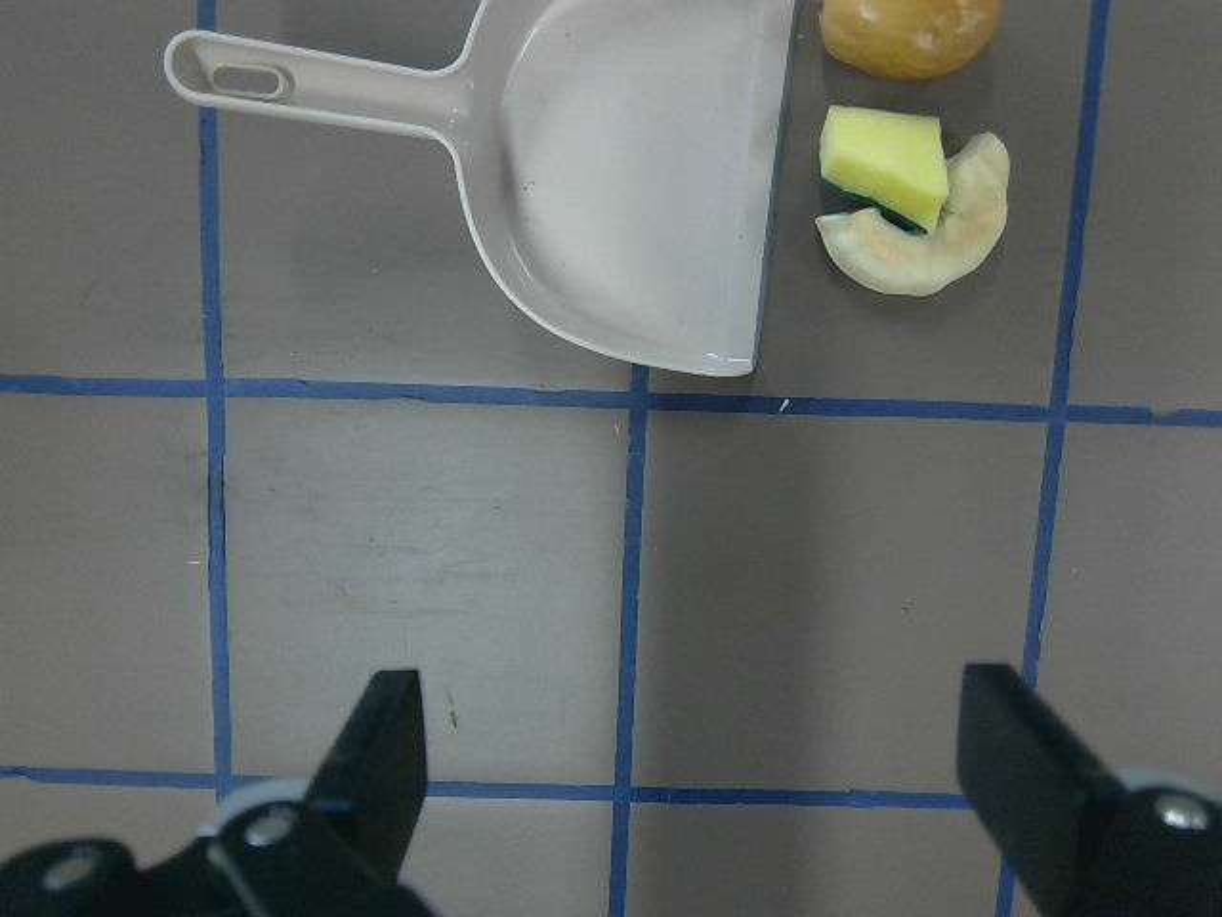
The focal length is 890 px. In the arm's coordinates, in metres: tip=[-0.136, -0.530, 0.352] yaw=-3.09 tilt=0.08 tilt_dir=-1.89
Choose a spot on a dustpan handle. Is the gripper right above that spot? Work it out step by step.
Dustpan handle: at (218, 71)
Spot straight below the gripper: (643, 445)
Gap right in the image ≈ -0.194 m
Gap up in the image ≈ 0.185 m
Image right, in the arm's axes = (cos(yaw), sin(yaw)) = (cos(-3.09), sin(-3.09)) = (-0.999, -0.052)
Image up, in the arm's axes = (-sin(yaw), cos(yaw)) = (0.052, -0.999)
Move = gap right × image right + gap up × image up = -0.194 × (-0.999, -0.052) + 0.185 × (0.052, -0.999) = (0.203, -0.175) m
Goal = tip + move = (-0.136, -0.530) + (0.203, -0.175) = (0.067, -0.705) m
Distance to move = √(0.203² + (-0.175)²) = 0.268 m
Lined up (within 0.02 m)? 0.268 ≥ 0.02, so no
